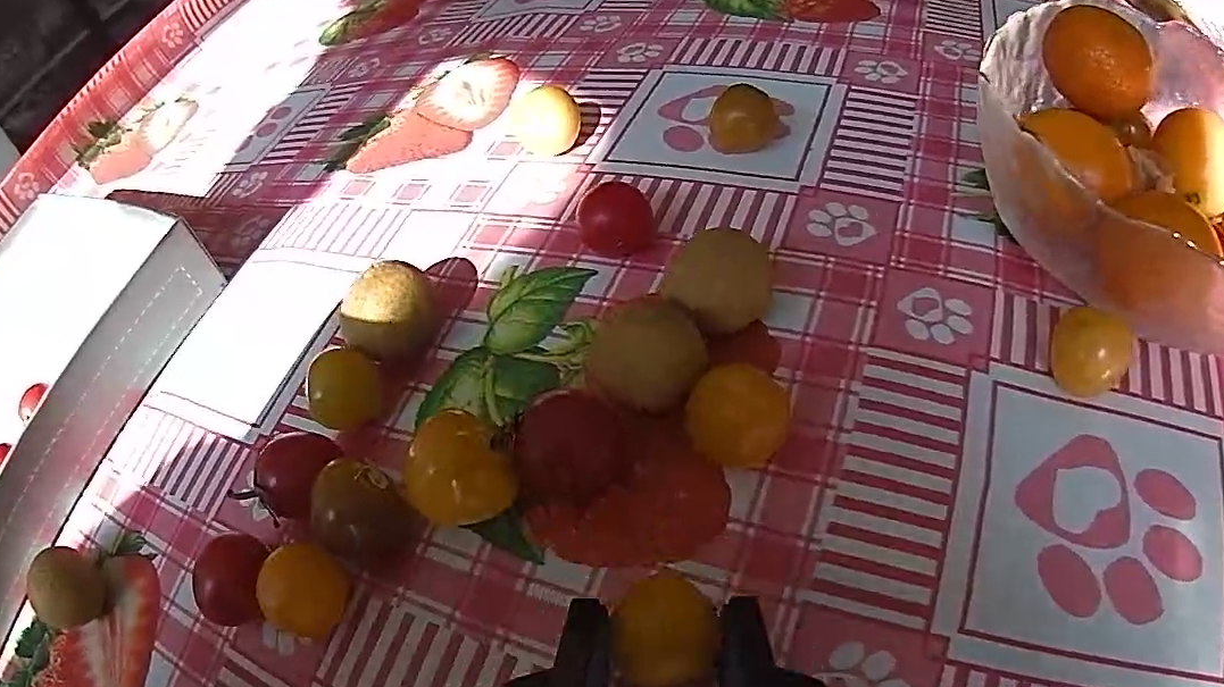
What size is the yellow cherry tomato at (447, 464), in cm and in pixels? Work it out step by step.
True size ≈ 2.4 cm
Opposite edges: (422, 426), (485, 519)
Size in the image = sqrt((485 - 422)^2 + (519 - 426)^2) = 112 px
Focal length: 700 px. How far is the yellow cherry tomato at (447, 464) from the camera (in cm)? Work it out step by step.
Distance from the camera = focal length * true size / size in the image = 700 * 2.4 / 112 = 15.0 cm
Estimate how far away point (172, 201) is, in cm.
27.2
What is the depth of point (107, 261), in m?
0.248
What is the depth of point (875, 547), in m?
0.135
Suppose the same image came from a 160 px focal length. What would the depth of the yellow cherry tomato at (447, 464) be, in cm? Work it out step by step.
Distance from the camera = focal length * true size / size in the image = 160 * 2.4 / 112 = 3.4 cm
